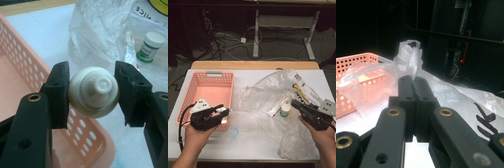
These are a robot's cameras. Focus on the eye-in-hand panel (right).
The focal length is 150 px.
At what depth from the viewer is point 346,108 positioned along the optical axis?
343mm

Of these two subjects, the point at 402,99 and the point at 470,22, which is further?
the point at 470,22

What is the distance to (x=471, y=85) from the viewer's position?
1936mm

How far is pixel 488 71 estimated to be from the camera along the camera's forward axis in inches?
70.35

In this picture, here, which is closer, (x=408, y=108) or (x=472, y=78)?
(x=408, y=108)

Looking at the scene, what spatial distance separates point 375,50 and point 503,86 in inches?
52.71

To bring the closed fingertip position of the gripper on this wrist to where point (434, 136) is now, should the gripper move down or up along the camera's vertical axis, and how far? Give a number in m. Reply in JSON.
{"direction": "down", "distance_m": 0.019}

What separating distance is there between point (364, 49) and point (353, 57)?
0.90 meters

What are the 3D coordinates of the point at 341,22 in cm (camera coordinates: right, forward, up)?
(-60.0, 108.7, 46.9)

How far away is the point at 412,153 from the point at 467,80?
73.15 inches

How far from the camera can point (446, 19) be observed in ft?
5.08

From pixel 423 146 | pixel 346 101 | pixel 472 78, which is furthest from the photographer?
pixel 472 78

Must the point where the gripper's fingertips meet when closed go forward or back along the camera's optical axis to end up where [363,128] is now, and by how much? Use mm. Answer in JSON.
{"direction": "forward", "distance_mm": 206}

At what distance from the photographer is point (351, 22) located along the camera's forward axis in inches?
45.86

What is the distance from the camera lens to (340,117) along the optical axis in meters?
0.34

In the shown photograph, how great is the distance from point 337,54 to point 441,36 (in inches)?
32.67

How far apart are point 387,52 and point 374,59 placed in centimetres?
104.3

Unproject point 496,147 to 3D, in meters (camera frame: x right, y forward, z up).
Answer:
(0.027, 0.059, -0.023)

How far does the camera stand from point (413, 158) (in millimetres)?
260

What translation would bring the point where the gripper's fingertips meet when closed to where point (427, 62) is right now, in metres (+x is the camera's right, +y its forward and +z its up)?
(0.078, 1.516, 0.238)

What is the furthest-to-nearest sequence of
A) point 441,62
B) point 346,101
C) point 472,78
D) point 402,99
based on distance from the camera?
point 472,78 → point 441,62 → point 346,101 → point 402,99

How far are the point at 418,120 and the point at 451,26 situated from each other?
171.9 centimetres

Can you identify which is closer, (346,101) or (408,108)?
(408,108)

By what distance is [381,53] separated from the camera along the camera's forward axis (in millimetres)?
1542

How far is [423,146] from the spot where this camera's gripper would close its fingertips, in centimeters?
20.7

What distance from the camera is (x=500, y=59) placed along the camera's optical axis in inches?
65.53

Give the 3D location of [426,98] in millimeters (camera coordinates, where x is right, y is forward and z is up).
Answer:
(3, 83, -8)
